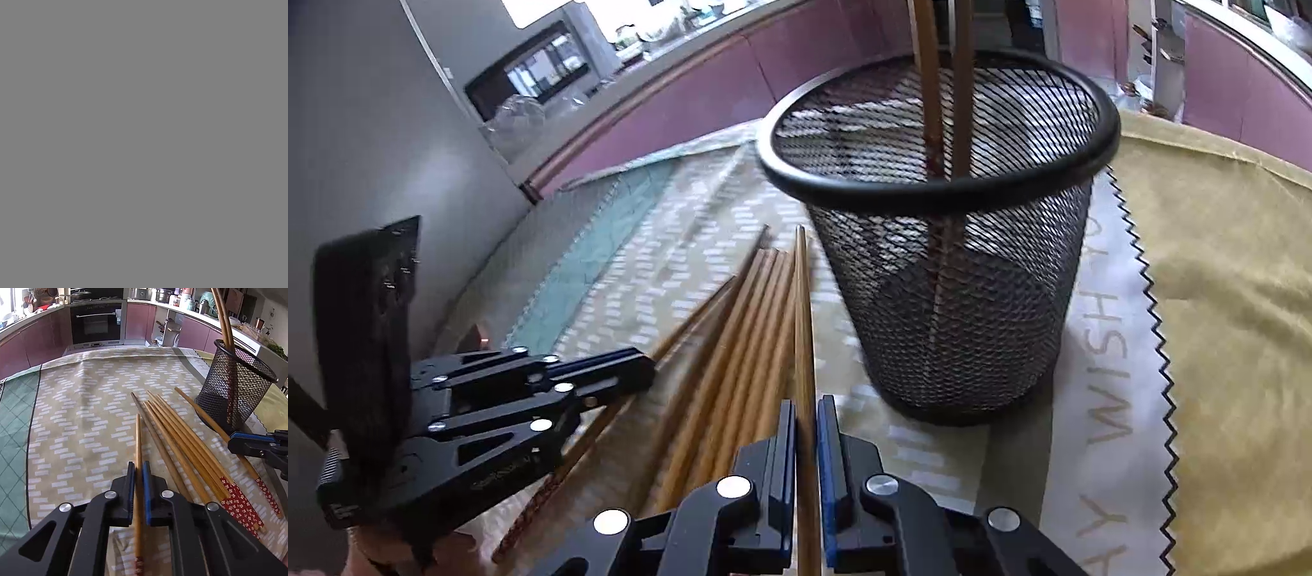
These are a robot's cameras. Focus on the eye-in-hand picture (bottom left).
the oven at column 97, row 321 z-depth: 1605 millimetres
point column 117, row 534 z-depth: 94 millimetres
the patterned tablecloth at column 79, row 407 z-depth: 168 millimetres
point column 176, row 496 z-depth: 78 millimetres
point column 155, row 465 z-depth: 137 millimetres
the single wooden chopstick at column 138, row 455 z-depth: 137 millimetres
